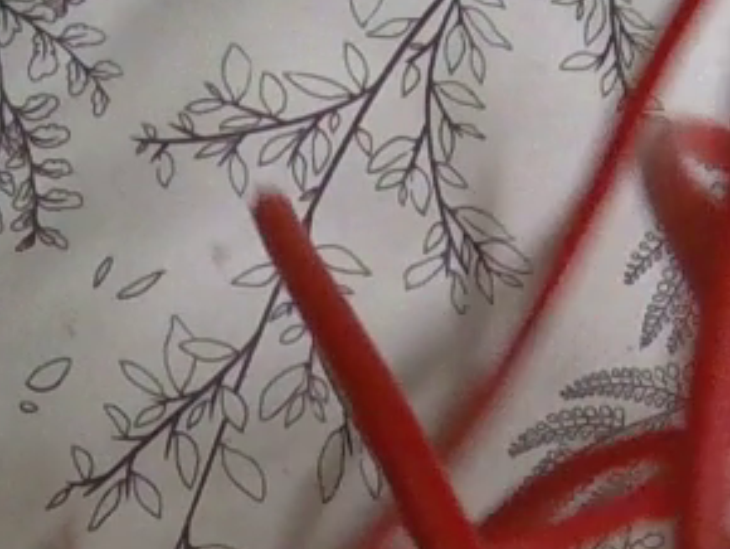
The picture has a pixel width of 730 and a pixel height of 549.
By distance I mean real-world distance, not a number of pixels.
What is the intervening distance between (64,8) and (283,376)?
0.05 meters

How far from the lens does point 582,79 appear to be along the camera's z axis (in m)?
0.12

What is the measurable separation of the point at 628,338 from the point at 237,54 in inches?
2.26

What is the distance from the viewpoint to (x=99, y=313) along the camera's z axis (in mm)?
106

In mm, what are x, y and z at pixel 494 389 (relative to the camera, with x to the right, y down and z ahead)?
(15, 13, 116)

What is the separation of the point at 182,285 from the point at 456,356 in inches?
1.29

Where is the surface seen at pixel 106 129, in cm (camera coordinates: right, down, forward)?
(-2.9, -1.6, 11.0)

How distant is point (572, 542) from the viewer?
113 mm

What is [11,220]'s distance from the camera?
10.6cm

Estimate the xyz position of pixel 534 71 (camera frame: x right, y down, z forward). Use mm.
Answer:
(21, -25, 123)

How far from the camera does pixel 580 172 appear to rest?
0.12 m

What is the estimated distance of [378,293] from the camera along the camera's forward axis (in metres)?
0.11

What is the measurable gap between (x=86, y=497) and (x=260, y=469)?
0.02 metres

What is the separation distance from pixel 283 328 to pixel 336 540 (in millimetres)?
24

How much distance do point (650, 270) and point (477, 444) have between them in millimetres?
31

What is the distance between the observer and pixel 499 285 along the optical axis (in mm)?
118

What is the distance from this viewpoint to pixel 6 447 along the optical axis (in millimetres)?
102

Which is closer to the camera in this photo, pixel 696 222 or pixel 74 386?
pixel 74 386

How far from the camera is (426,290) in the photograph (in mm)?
116
